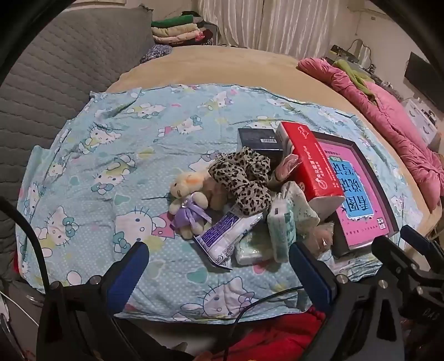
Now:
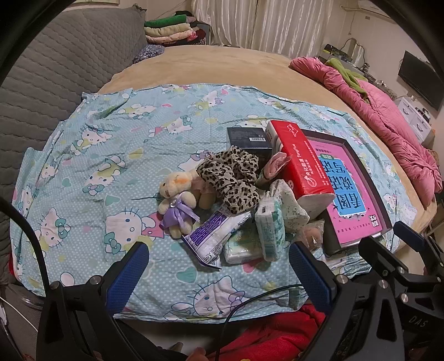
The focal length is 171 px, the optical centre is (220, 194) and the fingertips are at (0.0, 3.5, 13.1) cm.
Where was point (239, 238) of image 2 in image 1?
[250, 239]
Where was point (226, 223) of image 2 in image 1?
[238, 225]
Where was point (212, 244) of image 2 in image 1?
[224, 245]
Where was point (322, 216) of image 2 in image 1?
[331, 218]
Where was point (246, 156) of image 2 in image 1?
[258, 157]
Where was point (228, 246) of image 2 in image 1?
[239, 247]
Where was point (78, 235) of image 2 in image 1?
[86, 234]
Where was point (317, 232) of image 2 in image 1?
[327, 234]
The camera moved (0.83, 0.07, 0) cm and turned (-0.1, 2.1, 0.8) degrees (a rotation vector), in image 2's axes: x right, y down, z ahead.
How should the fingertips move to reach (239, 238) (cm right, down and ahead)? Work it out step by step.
In image 1: (250, 239)
Lens distortion: small
Without the rotation = (250, 239) rotated by (0.1, -2.1, -0.8) degrees = (244, 238)
Disparity in x = 244 − 239 = 5 px, too small to triangulate
Depth ≈ 23.0 cm
Right of the camera ≈ 2.6 cm
Down from the camera ≈ 6.1 cm
Offset = (right, down, depth) − fingertips = (2.6, 6.1, 23.0) − (0.0, 3.5, 13.1) = (2.6, 2.6, 9.9) cm
If I closed now, would that point be between the fingertips? no
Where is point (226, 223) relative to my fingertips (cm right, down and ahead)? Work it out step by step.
In image 1: (238, 225)
Lens distortion: small
Without the rotation = (238, 225) rotated by (0.1, -2.1, -0.8) degrees = (232, 224)
Disparity in x = 232 − 226 = 6 px, too small to triangulate
Depth ≈ 21.8 cm
Right of the camera = (x − centre x) × depth ÷ focal length = (226 − 220) × 21.8 ÷ 171 = 0.8 cm
Down from the camera = (y − centre y) × depth ÷ focal length = (223 − 194) × 21.8 ÷ 171 = 3.7 cm
Offset = (right, down, depth) − fingertips = (0.8, 3.7, 21.8) − (0.0, 3.5, 13.1) = (0.8, 0.2, 8.7) cm
If I closed now, would that point be between the fingertips? no
